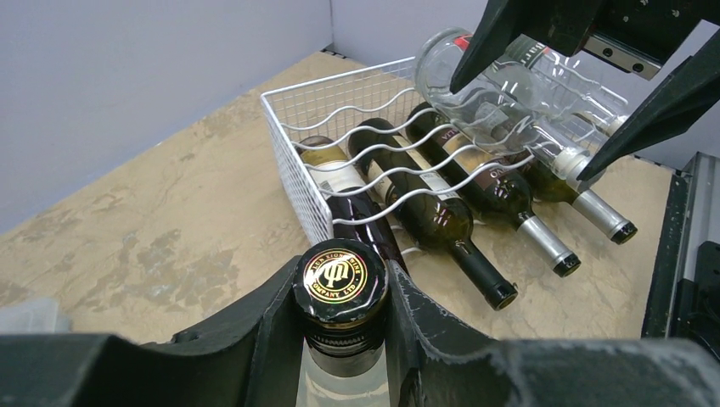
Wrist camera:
Starting from the wine bottle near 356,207, which way in the image do you go to reach the black cap near 340,275: up or down? Answer: down
Does moving the wine bottle to where the black cap near 340,275 is mean moving it farther from the camera or closer to the camera? Answer: closer
